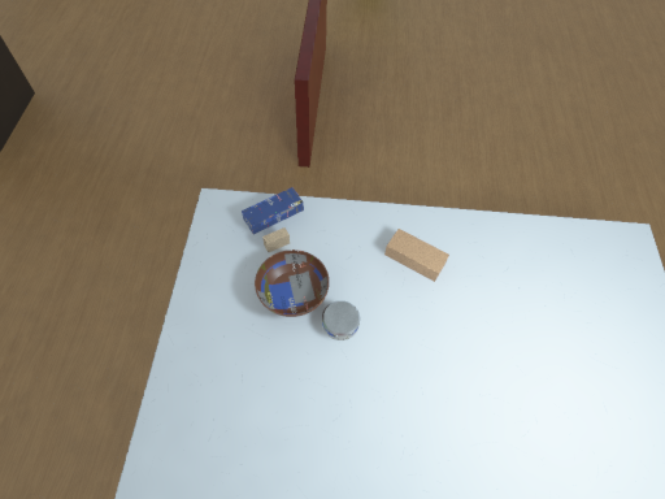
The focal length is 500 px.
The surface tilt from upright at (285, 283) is 90°.
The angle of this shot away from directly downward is 32°.
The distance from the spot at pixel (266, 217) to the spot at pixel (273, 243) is 75 mm.
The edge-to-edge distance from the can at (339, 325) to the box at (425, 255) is 171 mm.
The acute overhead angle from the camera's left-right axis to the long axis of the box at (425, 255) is 32°.
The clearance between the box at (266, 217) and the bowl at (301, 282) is 106 mm.
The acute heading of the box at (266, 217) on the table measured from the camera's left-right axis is 32°.
